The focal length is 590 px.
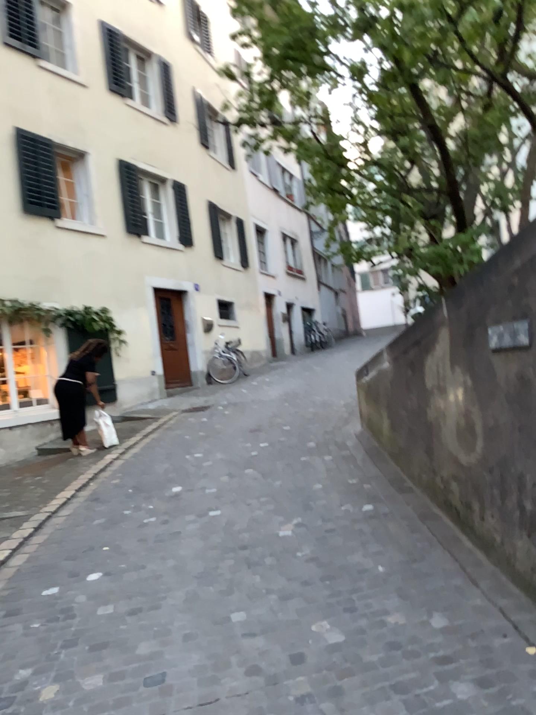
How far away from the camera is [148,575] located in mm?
3686

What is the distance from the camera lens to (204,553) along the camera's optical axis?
154 inches

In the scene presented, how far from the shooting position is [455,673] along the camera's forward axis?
2307mm

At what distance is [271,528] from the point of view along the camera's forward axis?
13.6 ft

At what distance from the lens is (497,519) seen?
3068 mm

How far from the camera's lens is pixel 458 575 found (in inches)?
121

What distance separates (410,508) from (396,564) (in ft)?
2.68

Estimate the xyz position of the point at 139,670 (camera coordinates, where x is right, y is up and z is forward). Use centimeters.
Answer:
(-57, -144, 265)

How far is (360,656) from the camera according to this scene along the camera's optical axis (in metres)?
2.50

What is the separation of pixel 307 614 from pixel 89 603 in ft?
4.36

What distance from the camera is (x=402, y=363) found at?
478cm

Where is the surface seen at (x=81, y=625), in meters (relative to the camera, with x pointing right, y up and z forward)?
(-1.00, -1.48, 3.17)

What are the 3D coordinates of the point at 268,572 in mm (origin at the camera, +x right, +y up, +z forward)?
(7, -1311, 3473)

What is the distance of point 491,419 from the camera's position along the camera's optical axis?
3080 mm

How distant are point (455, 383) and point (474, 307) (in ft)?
2.04
